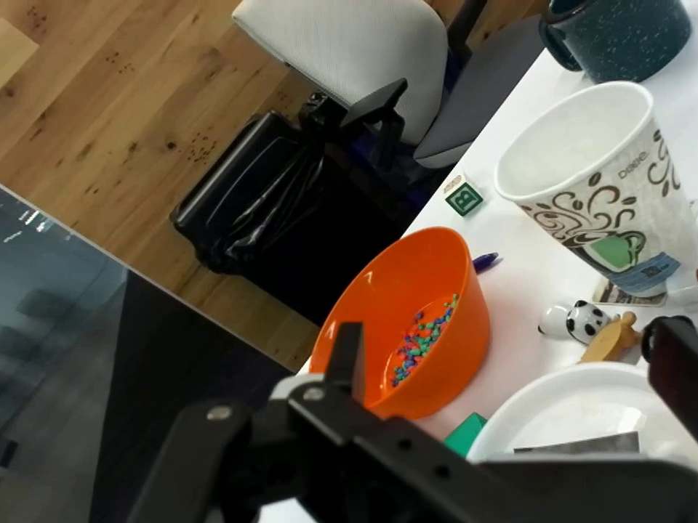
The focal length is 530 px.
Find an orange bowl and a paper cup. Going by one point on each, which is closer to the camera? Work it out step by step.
Orange bowl: pixel (421, 271), depth ≈ 48.3 cm
Paper cup: pixel (585, 175), depth ≈ 26.6 cm
Comparison: 26.6 < 48.3
Closer to the camera: paper cup
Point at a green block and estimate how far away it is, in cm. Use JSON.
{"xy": [459, 436], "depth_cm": 33.3}
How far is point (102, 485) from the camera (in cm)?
309.5
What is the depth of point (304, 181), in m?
1.737
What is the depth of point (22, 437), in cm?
466.6
